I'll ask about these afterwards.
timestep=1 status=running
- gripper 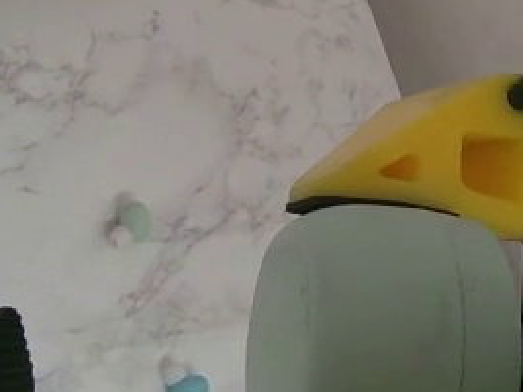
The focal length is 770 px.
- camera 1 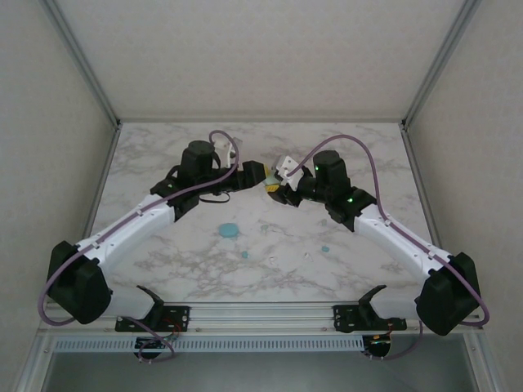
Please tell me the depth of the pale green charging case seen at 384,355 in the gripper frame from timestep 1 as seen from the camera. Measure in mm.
109 millimeters

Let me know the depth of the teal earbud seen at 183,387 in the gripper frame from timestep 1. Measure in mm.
416 millimeters

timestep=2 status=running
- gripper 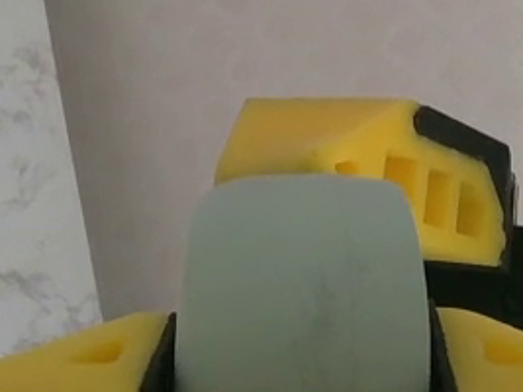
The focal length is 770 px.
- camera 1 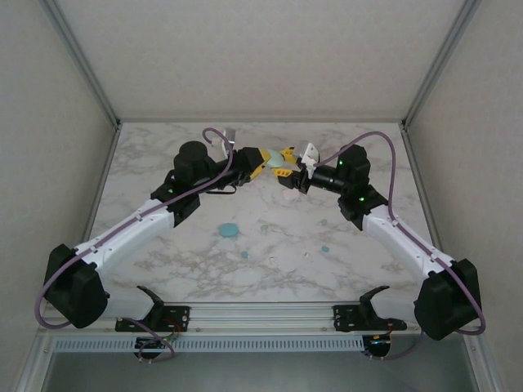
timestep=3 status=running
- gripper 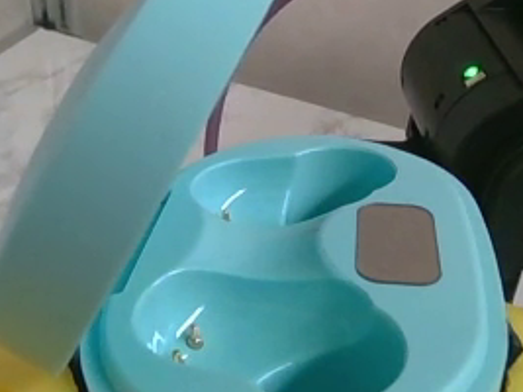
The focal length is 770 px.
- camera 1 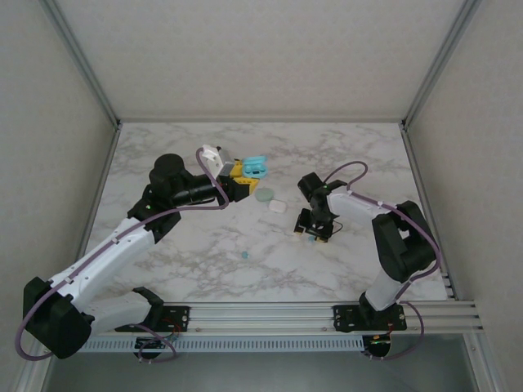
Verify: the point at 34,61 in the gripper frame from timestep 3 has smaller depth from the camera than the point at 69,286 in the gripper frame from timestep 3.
No

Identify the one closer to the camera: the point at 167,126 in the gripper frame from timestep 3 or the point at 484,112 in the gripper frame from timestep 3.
The point at 167,126 in the gripper frame from timestep 3

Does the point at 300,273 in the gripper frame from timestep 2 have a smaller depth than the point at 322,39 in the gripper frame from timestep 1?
Yes

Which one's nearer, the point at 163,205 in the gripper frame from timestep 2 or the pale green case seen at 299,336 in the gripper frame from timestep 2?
The pale green case seen at 299,336 in the gripper frame from timestep 2

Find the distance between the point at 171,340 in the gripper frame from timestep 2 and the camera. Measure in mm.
87 millimeters

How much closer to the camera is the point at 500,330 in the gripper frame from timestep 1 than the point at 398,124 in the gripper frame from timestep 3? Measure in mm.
711 millimeters

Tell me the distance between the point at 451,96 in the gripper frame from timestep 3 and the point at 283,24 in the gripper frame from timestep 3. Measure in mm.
579 millimeters

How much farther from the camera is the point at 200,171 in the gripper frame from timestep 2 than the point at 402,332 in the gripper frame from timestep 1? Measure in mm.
634 millimeters

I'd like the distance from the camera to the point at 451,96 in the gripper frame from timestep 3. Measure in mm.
251 millimeters

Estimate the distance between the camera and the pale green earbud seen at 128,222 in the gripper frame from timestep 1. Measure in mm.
409 millimeters

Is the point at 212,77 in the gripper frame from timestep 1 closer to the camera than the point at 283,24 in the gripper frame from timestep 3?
Yes

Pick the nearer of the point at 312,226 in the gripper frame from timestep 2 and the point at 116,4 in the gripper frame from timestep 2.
The point at 312,226 in the gripper frame from timestep 2

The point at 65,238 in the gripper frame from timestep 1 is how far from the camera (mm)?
385 millimeters

